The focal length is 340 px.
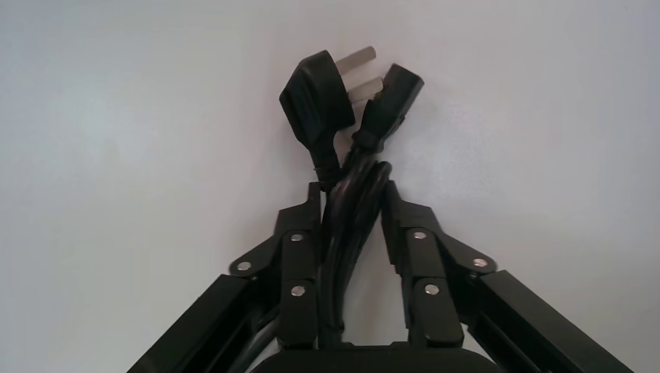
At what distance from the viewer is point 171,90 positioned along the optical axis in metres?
0.192

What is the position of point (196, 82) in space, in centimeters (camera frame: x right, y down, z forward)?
(-7.6, -6.1, 19.1)

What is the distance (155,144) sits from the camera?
0.196 m

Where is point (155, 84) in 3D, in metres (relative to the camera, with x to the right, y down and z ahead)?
(-0.100, -0.061, 0.192)

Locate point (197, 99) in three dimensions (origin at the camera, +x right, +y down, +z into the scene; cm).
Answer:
(-7.6, -5.2, 19.2)

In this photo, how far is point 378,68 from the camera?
18.5 cm

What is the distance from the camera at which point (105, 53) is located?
0.191 m

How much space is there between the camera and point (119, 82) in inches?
7.58

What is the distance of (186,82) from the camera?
19.1 centimetres

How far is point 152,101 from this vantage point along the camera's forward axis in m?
0.193

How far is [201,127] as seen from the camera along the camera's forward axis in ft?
0.637

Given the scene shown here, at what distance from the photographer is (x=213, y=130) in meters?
0.194
